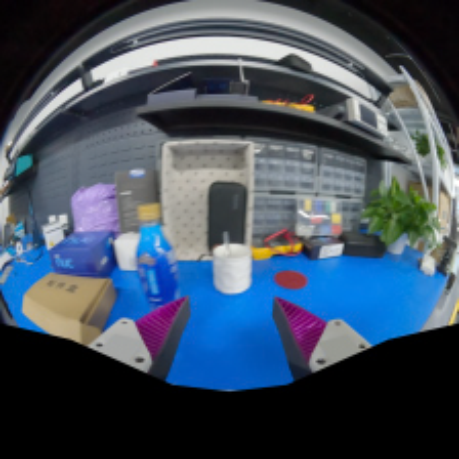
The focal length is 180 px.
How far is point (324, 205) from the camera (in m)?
0.576
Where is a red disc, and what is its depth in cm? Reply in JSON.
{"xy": [287, 279], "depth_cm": 43.5}
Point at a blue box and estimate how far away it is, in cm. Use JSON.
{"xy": [91, 255], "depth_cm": 33.4}
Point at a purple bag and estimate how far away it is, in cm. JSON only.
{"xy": [95, 207], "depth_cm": 46.9}
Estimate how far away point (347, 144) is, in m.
0.604
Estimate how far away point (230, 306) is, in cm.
34.9
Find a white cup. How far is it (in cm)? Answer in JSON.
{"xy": [232, 269], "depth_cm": 36.3}
